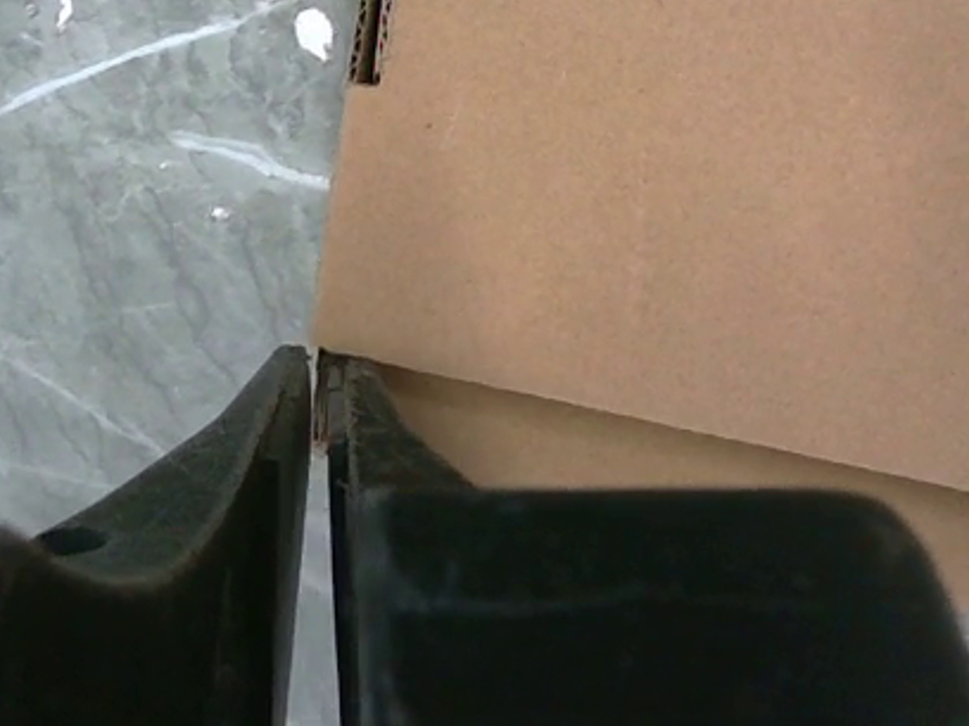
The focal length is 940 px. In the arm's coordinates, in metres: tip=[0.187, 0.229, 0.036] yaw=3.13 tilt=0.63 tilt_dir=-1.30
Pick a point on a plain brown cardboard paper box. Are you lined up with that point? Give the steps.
Plain brown cardboard paper box: at (723, 136)
Going straight down, the gripper lands at: (369, 306)
Gap right in the picture ≈ 0.054 m
Gap up in the picture ≈ 0.039 m
Picture right, in the arm's axes = (cos(yaw), sin(yaw)) = (cos(3.13), sin(3.13)) = (-1.000, 0.012)
Picture up, in the arm's axes = (-sin(yaw), cos(yaw)) = (-0.012, -1.000)
Move = gap right · picture right + gap up · picture up = 0.054 · (-1.000, 0.012) + 0.039 · (-0.012, -1.000) = (-0.054, -0.038) m
Target = tip + move = (0.187, 0.229) + (-0.054, -0.038) = (0.133, 0.191) m
Distance to move = √((-0.054)² + (-0.038)²) = 0.066 m
Lined up (within 0.02 m)? 0.066 ≥ 0.02, so no
